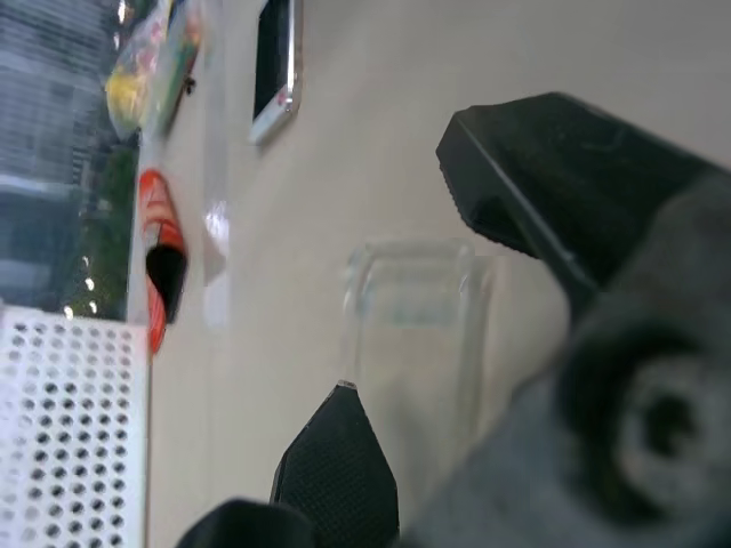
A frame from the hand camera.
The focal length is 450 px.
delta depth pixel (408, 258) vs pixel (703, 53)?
5.8 cm
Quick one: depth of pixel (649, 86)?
9.6 cm
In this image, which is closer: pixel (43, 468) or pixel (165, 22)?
pixel (43, 468)
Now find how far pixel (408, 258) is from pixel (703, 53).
8.9 cm
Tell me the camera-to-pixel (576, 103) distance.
7.6 cm
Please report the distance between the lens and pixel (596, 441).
5.8 cm
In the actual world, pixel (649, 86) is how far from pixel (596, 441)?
8.0 cm
